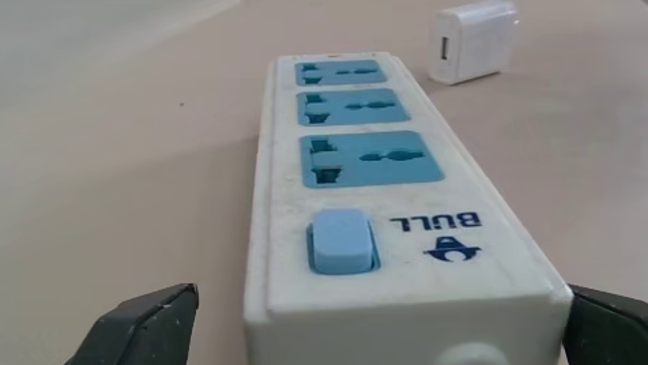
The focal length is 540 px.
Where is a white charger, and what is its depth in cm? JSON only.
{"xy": [474, 41], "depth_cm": 27.2}
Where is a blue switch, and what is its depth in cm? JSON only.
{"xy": [341, 241], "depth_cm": 9.5}
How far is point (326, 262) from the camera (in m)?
0.093
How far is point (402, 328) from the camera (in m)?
0.089
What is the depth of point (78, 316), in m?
0.141
